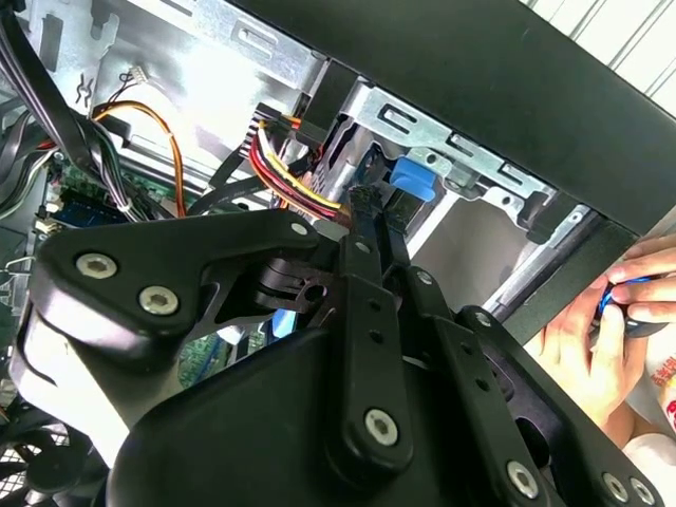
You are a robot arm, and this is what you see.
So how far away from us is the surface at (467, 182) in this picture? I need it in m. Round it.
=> The surface at (467, 182) sits about 0.15 m away.
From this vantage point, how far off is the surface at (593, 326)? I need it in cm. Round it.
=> 37 cm.
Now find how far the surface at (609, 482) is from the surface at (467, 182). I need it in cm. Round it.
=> Around 10 cm, point to point.
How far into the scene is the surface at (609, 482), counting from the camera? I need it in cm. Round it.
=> 8 cm, roughly.
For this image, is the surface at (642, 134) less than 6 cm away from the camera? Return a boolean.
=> False
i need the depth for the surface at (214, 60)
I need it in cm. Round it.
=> 27 cm.
